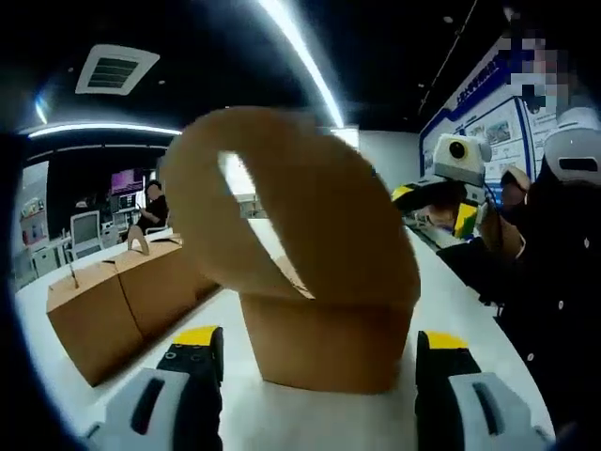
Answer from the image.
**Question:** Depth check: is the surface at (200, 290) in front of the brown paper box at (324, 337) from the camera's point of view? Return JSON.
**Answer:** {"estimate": false}

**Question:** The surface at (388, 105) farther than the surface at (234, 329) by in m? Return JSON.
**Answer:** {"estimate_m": 2.75}

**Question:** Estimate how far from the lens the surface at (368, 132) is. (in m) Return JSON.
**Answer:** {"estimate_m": 4.12}

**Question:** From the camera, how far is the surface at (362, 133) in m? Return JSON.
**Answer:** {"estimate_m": 4.19}

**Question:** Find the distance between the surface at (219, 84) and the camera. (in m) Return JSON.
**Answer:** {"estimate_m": 1.95}

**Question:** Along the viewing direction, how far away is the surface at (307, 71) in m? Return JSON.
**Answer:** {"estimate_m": 1.96}

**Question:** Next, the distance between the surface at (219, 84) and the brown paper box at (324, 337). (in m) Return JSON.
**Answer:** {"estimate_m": 3.29}

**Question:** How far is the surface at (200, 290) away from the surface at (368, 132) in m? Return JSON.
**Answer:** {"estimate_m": 4.91}

